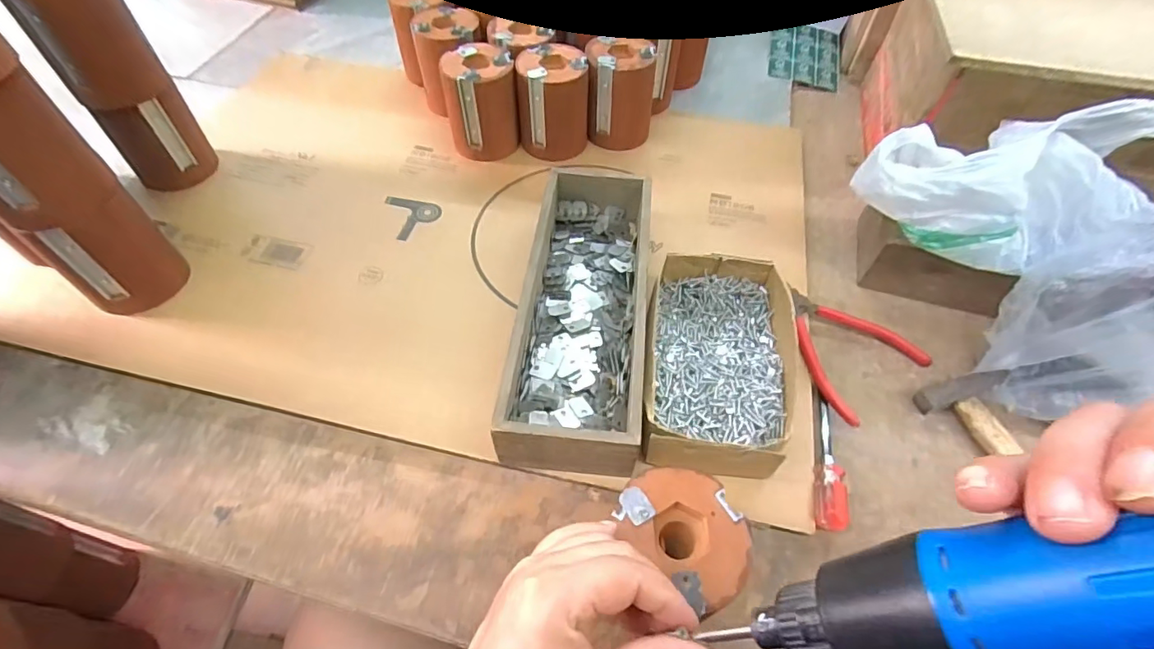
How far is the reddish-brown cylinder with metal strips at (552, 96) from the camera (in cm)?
60.3
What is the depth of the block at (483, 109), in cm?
59.5
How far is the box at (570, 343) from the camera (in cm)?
45.5
